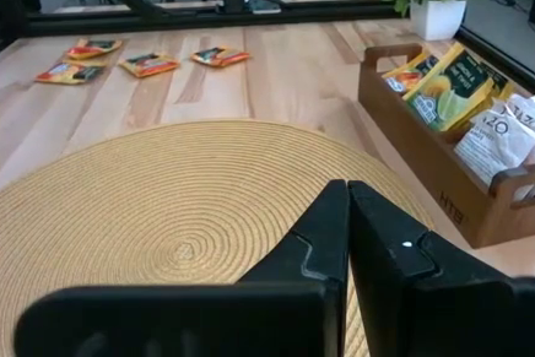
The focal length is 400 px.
Query: Pulling the white sachet seen at column 493, row 149 toward the side edge of the photo it's farthest from: right or left?
Result: left
Query: If the camera pans steadily, which direction, left or right, makes the wooden tray seen at column 493, row 221 drop out of view soonest?
Result: left
